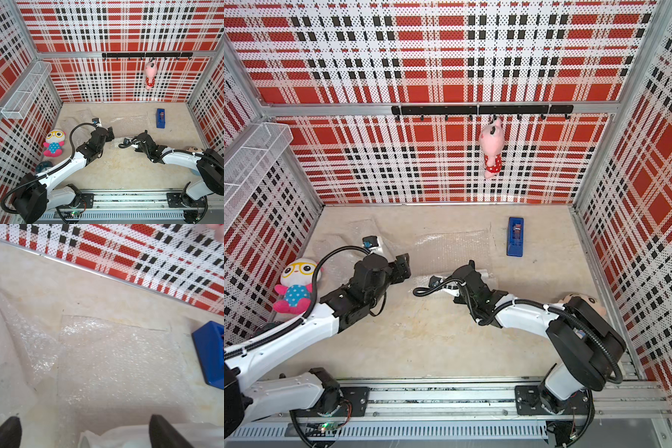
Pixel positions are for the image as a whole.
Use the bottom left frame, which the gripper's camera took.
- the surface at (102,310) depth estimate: 0.43 meters.
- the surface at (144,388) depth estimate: 0.36 meters.
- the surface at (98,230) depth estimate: 0.46 meters.
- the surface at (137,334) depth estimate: 0.44 meters.
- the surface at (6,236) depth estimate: 0.42 meters.
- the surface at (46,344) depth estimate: 0.26 meters.
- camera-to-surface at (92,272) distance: 0.49 meters.
